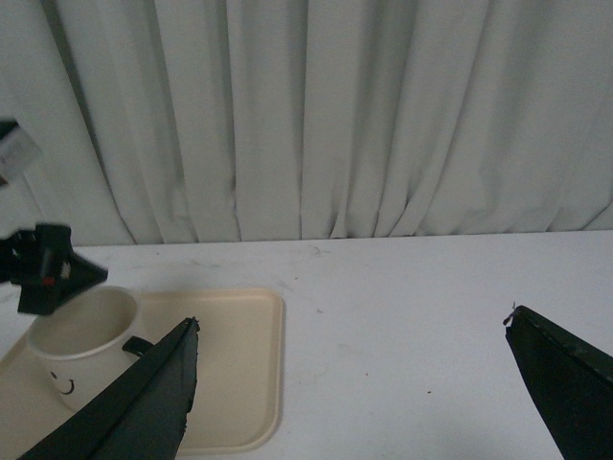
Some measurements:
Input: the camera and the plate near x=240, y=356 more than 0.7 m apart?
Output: nope
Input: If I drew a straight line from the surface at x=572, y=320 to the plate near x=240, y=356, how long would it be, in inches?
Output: 16
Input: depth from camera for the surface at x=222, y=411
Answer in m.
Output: 0.37
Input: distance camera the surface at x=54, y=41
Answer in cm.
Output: 45
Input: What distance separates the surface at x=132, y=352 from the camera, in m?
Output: 0.33
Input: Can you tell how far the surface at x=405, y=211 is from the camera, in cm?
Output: 60
